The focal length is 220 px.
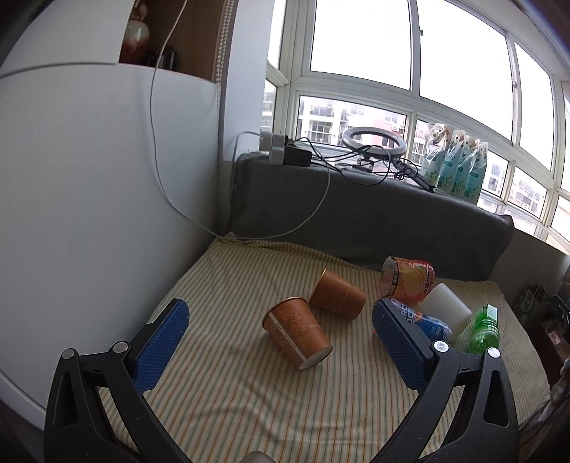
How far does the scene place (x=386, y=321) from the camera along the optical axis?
8.8cm

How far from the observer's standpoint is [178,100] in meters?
0.315

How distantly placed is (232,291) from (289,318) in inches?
6.03

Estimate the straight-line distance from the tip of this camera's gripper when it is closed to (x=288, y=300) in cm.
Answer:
16.3

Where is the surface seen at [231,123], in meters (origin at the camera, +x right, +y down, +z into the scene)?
(-0.130, -0.297, 0.510)

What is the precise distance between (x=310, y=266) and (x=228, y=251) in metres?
0.185

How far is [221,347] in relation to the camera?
27.1cm

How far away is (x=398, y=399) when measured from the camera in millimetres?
200

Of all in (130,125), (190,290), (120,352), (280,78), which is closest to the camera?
(120,352)

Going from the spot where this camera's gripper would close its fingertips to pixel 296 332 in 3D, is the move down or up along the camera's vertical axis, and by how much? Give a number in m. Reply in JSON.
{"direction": "down", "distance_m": 0.082}

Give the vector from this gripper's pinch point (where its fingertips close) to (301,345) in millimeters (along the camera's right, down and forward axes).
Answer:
(25, 95, 108)

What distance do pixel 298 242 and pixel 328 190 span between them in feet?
0.476

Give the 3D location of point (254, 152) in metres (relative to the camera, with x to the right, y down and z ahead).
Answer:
(-0.067, -0.220, 0.539)

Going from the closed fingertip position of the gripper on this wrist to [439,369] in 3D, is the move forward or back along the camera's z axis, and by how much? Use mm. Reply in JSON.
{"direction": "back", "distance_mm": 82}

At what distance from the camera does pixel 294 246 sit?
52.2 cm

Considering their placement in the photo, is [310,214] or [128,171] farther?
[310,214]

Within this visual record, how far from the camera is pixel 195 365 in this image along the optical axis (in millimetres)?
238

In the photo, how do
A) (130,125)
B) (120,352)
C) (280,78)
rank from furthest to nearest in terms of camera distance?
(280,78)
(130,125)
(120,352)

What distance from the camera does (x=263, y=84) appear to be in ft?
2.132

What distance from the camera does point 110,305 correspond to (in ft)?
0.824

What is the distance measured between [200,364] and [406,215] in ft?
1.663

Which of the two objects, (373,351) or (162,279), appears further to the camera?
(162,279)

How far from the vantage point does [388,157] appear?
61.1cm

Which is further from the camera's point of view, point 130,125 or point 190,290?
point 190,290

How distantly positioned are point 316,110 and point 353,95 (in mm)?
235

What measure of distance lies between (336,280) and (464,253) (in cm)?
43.5

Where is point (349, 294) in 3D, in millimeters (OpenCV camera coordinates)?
(107, 91, 324)
